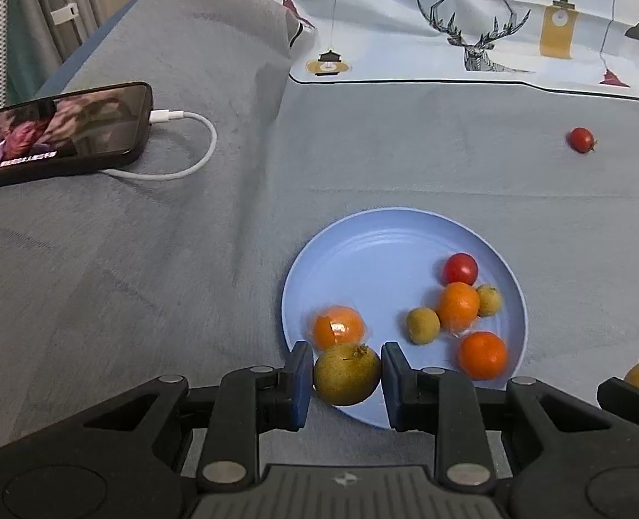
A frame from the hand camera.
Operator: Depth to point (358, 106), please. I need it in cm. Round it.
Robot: 49 cm
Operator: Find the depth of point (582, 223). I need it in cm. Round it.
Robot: 38 cm
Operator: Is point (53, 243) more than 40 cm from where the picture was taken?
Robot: No
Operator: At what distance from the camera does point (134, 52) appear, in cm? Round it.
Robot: 28 cm
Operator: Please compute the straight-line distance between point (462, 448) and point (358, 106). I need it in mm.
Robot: 481 mm
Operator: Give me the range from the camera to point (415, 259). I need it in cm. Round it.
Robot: 35 cm
